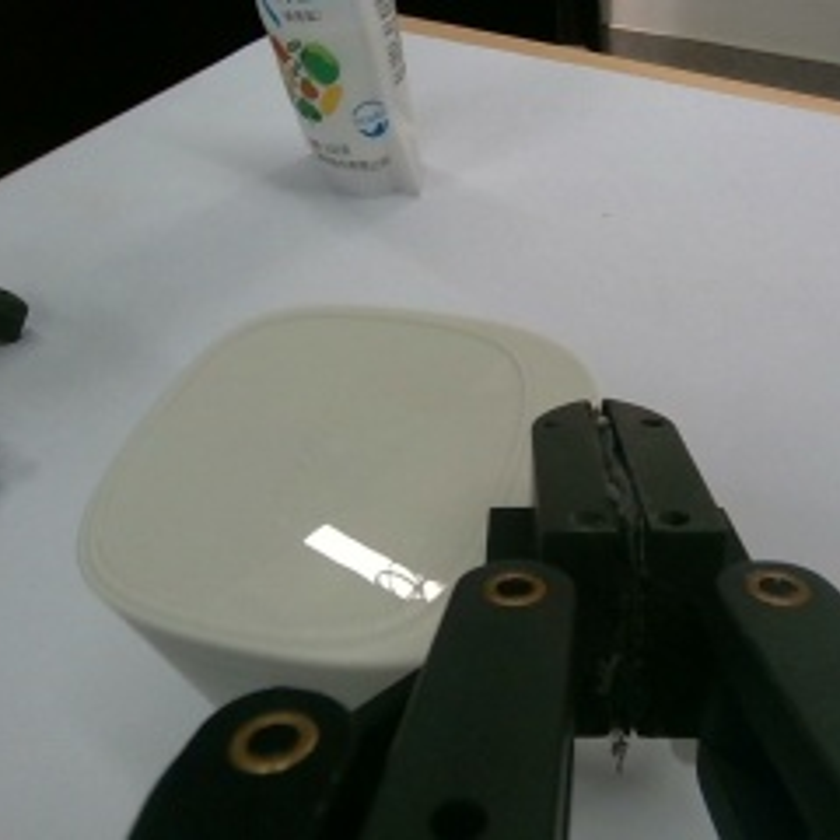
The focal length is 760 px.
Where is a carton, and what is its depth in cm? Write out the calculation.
Position in the image: (334, 89)
Endpoints: (291, 102), (409, 86)
Apparent size = sqrt((409 - 291)^2 + (102 - 86)^2) = 119 px
Actual size ≈ 5.8 cm
Depth = focal length * actual size / apparent size = 760 * 5.8 / 119 = 37.0 cm
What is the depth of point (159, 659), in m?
0.239
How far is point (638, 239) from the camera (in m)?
0.349
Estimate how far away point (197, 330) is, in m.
0.345
